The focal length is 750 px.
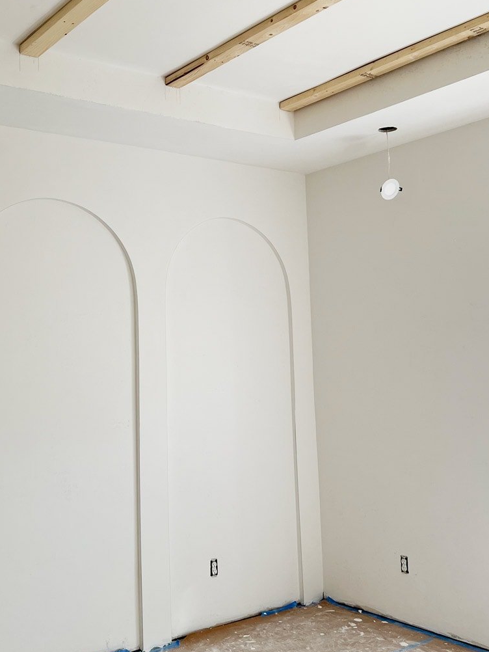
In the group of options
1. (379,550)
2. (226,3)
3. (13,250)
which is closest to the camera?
(226,3)

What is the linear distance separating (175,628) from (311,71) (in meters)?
3.31

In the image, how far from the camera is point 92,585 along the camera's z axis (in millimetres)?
4236

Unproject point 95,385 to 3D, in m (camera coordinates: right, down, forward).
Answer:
(-0.86, 0.34, 4.33)

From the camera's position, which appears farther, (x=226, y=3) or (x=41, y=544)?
(x=41, y=544)

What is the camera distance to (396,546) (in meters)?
4.76

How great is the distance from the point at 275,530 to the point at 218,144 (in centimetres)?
255

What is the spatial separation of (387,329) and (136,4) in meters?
2.58

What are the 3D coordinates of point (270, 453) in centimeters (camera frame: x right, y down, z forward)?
(18, 85, 509)

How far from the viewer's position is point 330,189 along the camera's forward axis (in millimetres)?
5191

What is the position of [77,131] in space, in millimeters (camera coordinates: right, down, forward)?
(-952, -1107, 4175)

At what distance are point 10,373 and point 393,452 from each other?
2.39m

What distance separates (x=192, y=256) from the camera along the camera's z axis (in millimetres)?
4806

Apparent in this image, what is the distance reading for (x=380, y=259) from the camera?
485 centimetres

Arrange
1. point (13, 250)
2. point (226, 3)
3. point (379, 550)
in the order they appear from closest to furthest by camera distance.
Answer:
point (226, 3)
point (13, 250)
point (379, 550)

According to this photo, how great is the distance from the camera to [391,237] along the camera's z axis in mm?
4784

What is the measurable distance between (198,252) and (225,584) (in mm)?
2106

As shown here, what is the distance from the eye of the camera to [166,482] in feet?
14.9

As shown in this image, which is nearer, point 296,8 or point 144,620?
point 296,8

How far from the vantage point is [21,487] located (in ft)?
13.2

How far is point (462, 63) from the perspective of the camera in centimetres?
368

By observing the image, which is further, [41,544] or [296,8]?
[41,544]

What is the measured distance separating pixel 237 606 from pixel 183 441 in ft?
3.68
